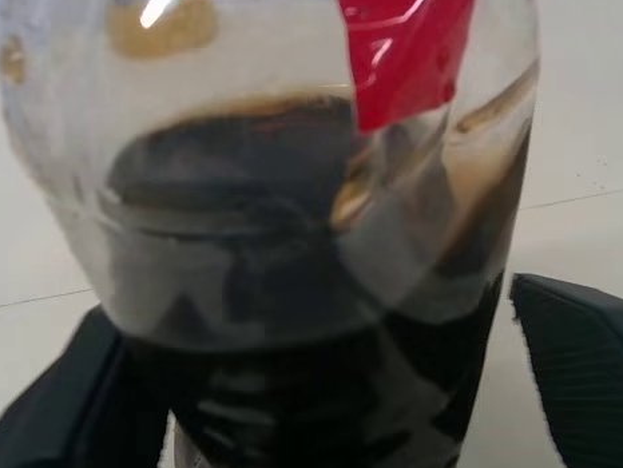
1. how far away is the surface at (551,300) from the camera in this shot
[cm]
approximately 8.7 centimeters
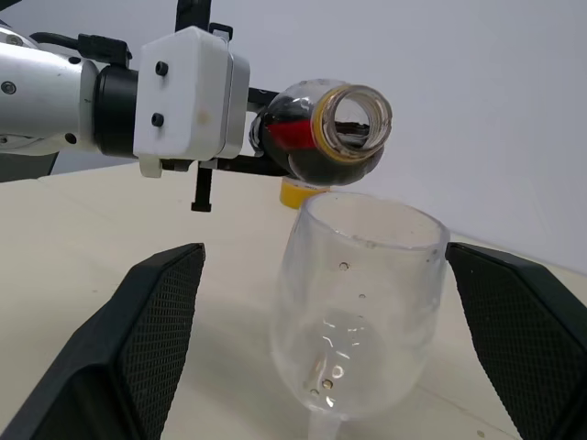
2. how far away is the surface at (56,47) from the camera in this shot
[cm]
approximately 17.5 centimeters
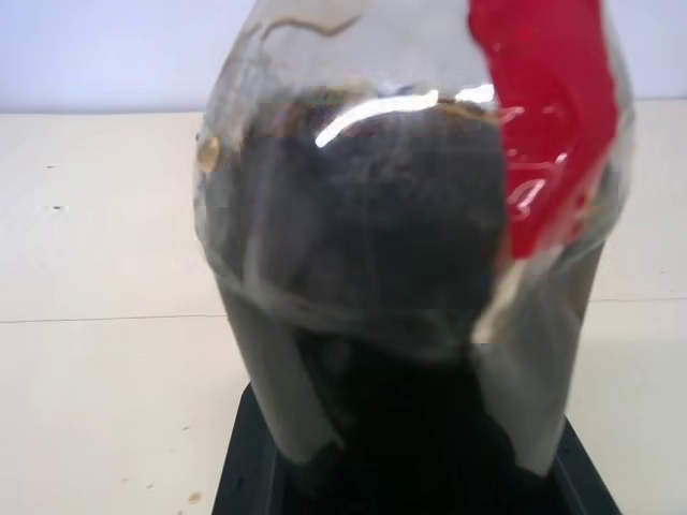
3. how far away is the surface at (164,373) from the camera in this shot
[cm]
approximately 15.9 centimeters
